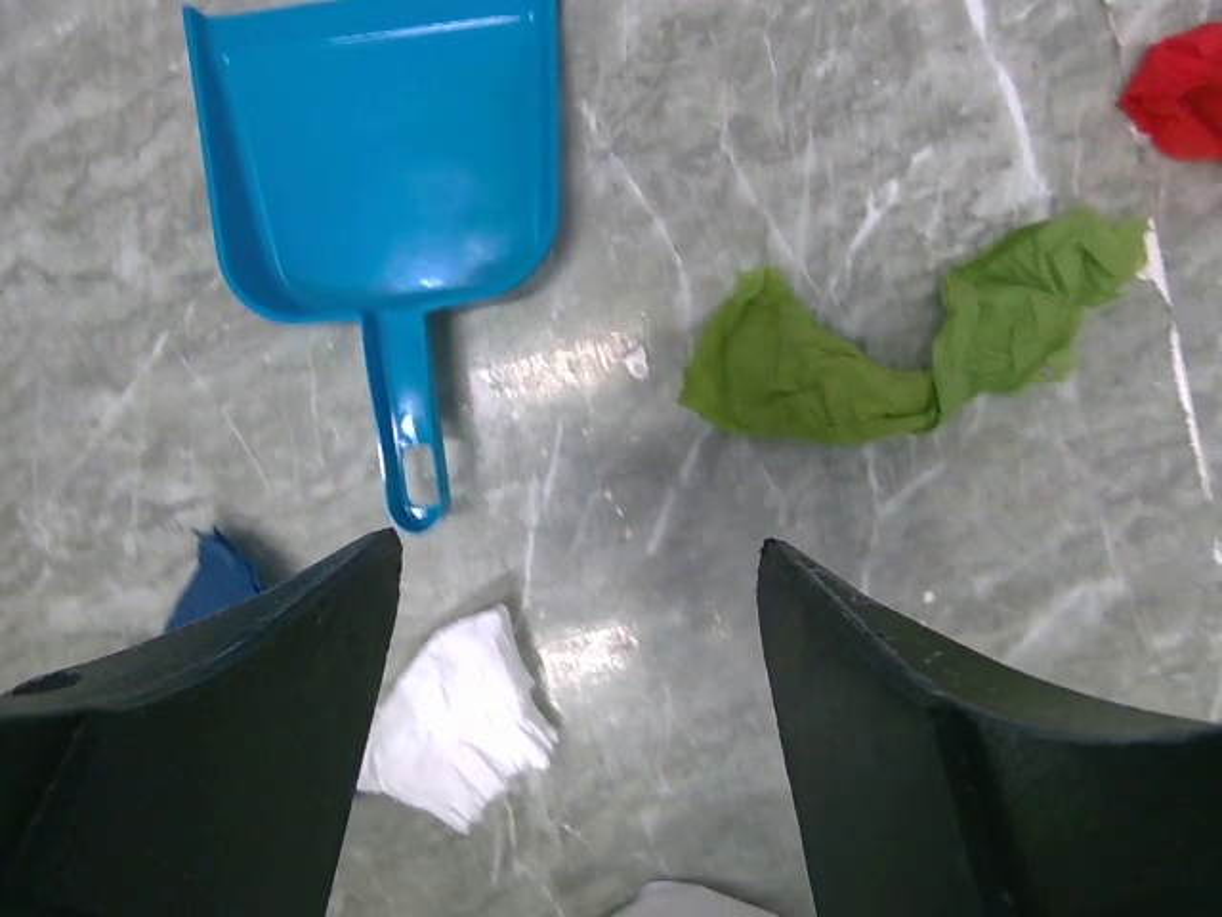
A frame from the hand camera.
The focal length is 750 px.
Looking through the camera, the blue handle seen at (396, 352) is about 249 mm away.
The maximum extent of the blue handle seen at (396, 352) is roughly 74 mm.
For the blue handle seen at (396, 352), the width is 22 mm.
The camera is separated from the blue dustpan seen at (379, 134) by 258 mm.
